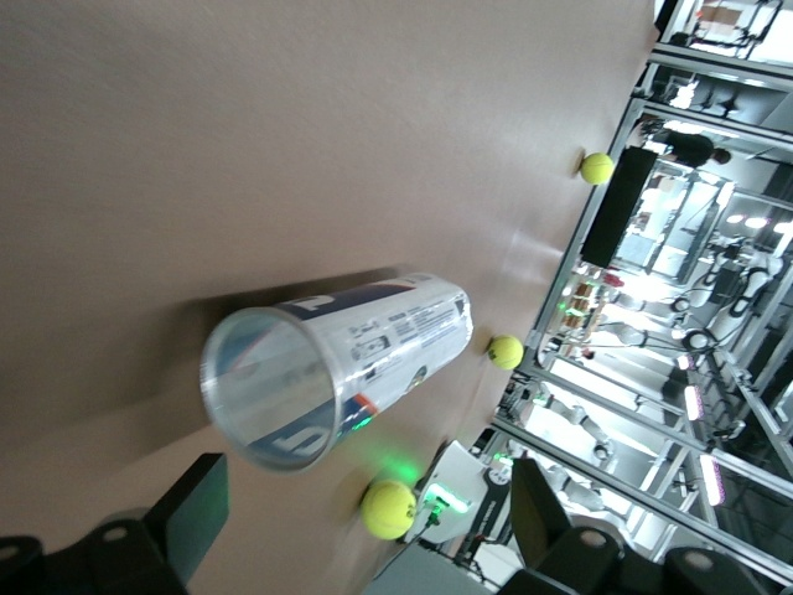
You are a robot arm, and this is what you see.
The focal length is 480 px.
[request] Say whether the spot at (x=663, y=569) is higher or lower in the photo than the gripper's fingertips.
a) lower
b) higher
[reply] a
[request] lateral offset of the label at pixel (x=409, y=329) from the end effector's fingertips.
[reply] 15 mm right
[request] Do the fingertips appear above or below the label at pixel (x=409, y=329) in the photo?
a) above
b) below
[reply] b
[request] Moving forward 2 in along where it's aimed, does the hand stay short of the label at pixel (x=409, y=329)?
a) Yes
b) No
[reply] a
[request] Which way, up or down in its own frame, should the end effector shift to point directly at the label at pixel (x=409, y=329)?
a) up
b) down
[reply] a
